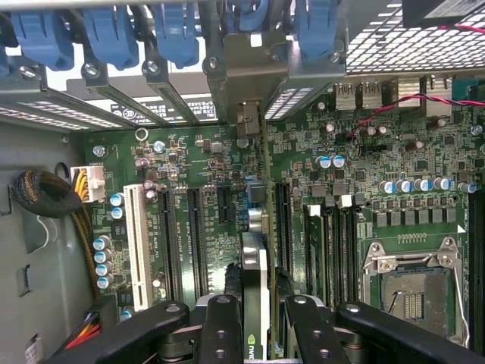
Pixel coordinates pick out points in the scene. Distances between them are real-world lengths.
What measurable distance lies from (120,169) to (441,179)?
0.753ft

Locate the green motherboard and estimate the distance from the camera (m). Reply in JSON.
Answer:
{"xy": [205, 220], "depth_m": 0.213}

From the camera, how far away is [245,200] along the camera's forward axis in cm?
21.3

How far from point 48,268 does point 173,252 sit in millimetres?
76

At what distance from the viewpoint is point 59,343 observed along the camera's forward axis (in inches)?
6.97

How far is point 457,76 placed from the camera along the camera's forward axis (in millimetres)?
187

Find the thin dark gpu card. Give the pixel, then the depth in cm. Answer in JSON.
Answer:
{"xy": [254, 262], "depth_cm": 13.3}

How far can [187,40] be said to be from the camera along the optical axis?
8.8 centimetres

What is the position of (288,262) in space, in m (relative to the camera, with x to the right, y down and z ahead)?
(0.034, 0.055, 0.213)

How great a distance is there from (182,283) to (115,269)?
4.9cm

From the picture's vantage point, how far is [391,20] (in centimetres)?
10.7

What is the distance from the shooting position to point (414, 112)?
0.649ft

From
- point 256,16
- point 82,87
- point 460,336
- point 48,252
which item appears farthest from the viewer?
point 460,336

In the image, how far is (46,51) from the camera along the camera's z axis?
0.285 ft

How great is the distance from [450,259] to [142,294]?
223 mm

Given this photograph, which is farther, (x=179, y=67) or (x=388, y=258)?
(x=388, y=258)

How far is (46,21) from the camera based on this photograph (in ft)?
0.273

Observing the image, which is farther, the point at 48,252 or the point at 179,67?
the point at 48,252

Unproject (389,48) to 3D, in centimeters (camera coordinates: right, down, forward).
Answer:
(6.7, -6.3, 13.5)
